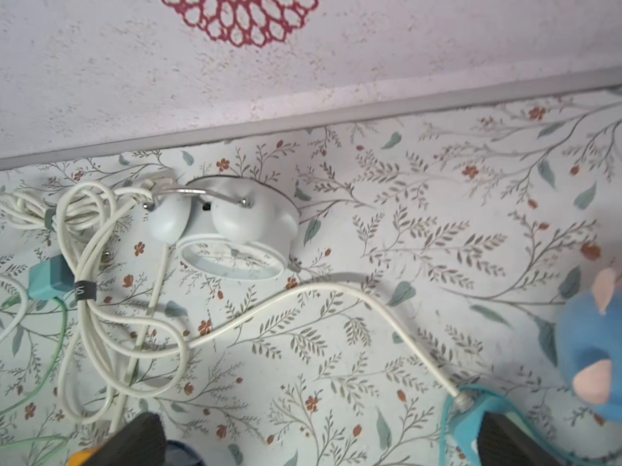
Operator: between pixel (430,446) and pixel (521,184) which is further from camera
Tell me briefly.
Robot: Pixel (521,184).
Operator: Quick one: pixel (574,288) or pixel (429,129), which is farther out from the camera? Tell me briefly.
Robot: My answer is pixel (429,129).
Operator: What's the distance from my viewpoint to pixel (133,66)? Tell me briefly.
Robot: Somewhere near 419 mm.
Operator: Can you tell how far pixel (368,77) is from the camera? Tell me briefly.
Robot: Pixel (368,77) sits about 415 mm away.
